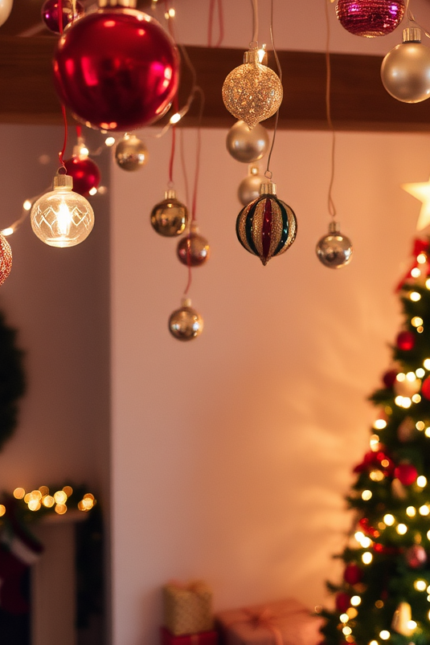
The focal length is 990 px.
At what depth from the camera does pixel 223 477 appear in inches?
177

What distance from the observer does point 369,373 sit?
4610 mm

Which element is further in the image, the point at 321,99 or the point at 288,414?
the point at 288,414

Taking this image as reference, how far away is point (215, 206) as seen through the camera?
14.3ft

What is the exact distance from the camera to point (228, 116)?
2.97 meters

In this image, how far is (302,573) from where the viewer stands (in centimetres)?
460

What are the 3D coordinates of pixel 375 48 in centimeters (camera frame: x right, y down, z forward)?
(72, -123, 433)

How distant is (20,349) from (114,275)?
0.73 meters

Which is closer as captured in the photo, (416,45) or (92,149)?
(416,45)

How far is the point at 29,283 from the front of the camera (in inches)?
187

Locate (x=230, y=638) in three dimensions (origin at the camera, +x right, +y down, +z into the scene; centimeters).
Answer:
(7, 134, 428)

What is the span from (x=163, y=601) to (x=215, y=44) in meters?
2.50

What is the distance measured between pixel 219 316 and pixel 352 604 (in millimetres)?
1367

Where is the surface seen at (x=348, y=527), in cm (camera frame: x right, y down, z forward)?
(63, 96, 464)

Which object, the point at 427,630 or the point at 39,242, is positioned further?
the point at 39,242

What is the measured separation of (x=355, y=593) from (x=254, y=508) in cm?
83

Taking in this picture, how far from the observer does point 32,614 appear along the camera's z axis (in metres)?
4.65

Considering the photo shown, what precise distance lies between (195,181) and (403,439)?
138 centimetres

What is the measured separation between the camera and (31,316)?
478 centimetres

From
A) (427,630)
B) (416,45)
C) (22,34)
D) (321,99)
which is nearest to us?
(416,45)

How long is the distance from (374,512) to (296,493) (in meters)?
0.84

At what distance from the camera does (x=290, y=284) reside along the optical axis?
4507 mm

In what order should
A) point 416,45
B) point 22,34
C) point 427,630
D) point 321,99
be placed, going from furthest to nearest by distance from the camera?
point 22,34 > point 427,630 > point 321,99 > point 416,45
